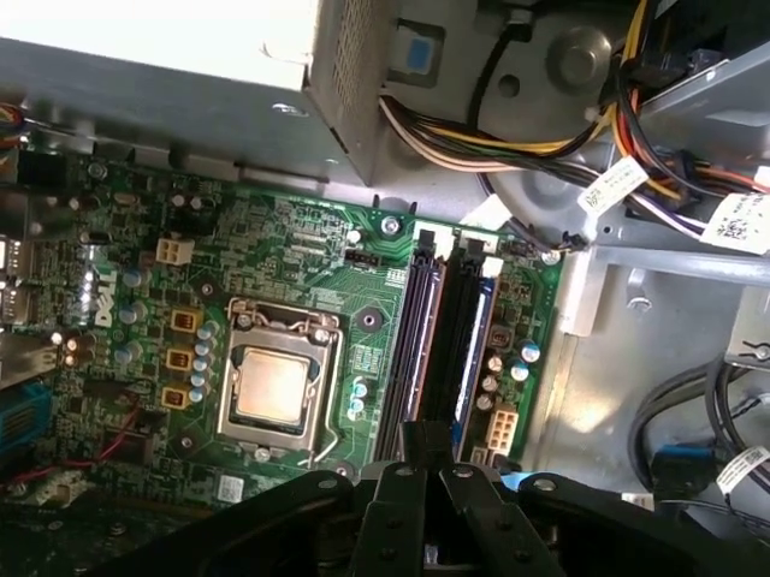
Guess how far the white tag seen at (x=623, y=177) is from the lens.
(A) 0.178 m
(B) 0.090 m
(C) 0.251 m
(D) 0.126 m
A

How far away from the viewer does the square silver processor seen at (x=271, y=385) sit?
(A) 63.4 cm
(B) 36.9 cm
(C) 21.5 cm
C

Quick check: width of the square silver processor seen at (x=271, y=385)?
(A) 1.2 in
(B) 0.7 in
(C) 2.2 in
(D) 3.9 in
A

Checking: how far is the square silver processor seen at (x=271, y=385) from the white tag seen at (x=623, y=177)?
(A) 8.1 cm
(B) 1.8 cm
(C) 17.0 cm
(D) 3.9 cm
C

